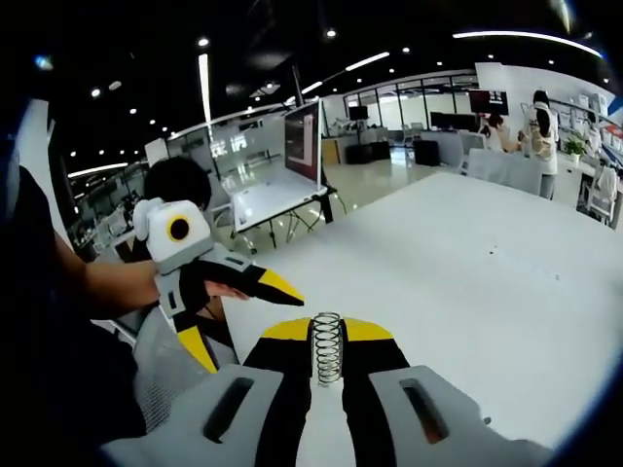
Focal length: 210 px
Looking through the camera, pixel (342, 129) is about 542.0 cm away.
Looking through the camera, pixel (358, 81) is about 484.4 cm away.
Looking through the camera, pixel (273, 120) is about 492.7 cm away.
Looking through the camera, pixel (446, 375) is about 20.4 cm away.
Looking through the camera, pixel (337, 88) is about 508.0 cm away.
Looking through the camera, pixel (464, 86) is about 341.8 cm away.
